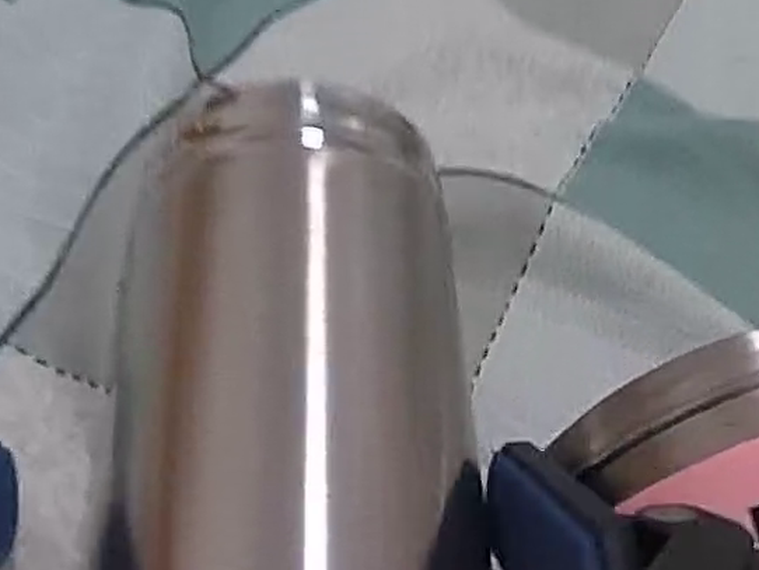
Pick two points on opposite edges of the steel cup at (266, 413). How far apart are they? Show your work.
Physical size ≈ 4.8 cm
Endpoints: (115, 416), (470, 411)
Size in the image = sqrt((470 - 115)^2 + (416 - 411)^2) = 355 px
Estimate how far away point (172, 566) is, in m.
0.12
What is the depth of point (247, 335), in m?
0.14
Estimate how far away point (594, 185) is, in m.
0.27
